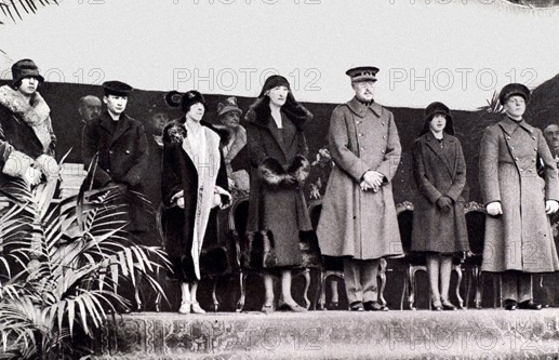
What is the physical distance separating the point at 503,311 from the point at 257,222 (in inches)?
81.7

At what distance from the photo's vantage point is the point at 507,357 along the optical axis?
24.9 feet

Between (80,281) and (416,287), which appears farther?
(416,287)

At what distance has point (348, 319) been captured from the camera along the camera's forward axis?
7.37 meters

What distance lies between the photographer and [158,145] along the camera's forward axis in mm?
7592

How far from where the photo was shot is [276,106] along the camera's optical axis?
7.79 metres

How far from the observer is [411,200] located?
798 cm

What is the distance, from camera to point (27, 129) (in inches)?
288

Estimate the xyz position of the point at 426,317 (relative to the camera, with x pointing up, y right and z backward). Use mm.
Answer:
(-1053, 1128, -7559)

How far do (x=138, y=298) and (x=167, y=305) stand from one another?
0.74ft

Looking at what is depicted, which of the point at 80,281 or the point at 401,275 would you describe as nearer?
the point at 80,281

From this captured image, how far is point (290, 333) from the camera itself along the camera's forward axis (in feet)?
23.7

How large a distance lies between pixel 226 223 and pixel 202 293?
22.8 inches

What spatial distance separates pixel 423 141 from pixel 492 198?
73 cm

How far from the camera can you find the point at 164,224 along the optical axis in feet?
24.4

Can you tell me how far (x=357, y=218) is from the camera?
7744 millimetres

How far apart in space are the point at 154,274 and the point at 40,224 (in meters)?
0.99

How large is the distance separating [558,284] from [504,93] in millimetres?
1644

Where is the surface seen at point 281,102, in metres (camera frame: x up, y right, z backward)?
(0.61, 0.02, -7.76)

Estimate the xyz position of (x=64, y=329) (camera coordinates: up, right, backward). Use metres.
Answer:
(-1.01, -1.46, -6.68)
